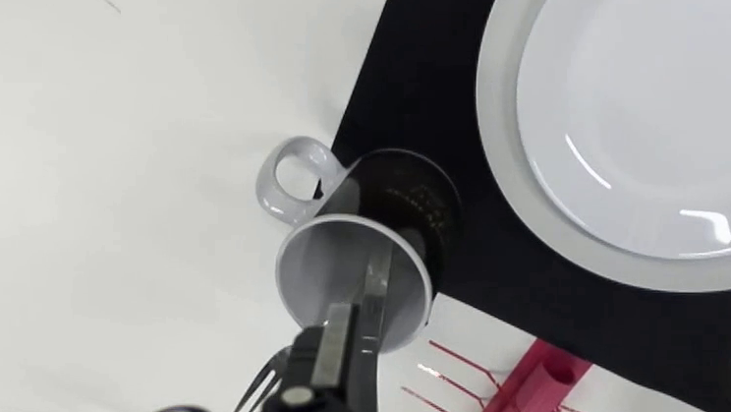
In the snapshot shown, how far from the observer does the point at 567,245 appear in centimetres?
39.9

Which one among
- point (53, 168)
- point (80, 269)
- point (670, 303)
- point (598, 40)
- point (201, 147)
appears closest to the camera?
point (598, 40)

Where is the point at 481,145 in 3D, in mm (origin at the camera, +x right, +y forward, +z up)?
(72, 413, 37)

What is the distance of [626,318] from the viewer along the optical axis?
43.8 cm

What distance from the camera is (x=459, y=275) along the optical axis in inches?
18.06

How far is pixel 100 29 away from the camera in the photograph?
0.45 metres

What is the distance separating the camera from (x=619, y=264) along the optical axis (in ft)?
1.30

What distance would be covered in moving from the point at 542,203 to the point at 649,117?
0.247 feet

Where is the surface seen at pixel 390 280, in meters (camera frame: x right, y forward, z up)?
(0.016, 0.399, -0.045)

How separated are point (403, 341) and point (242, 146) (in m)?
0.18

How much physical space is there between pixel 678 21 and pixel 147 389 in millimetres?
501

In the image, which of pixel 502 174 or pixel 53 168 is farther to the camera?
pixel 53 168

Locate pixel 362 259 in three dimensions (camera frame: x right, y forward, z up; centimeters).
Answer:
(-0.1, 40.7, -3.2)

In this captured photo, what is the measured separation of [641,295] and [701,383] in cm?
8.5

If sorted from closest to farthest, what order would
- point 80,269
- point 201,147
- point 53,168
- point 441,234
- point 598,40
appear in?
point 598,40, point 441,234, point 201,147, point 53,168, point 80,269

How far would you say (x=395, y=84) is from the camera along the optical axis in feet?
1.35

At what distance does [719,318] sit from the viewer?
1.380 ft

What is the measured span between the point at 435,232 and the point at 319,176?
0.315 feet

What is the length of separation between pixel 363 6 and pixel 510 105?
0.10 meters

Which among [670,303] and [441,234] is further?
[670,303]

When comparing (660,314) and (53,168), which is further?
(53,168)

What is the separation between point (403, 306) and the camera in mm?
380

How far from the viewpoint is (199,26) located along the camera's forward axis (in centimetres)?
42.9
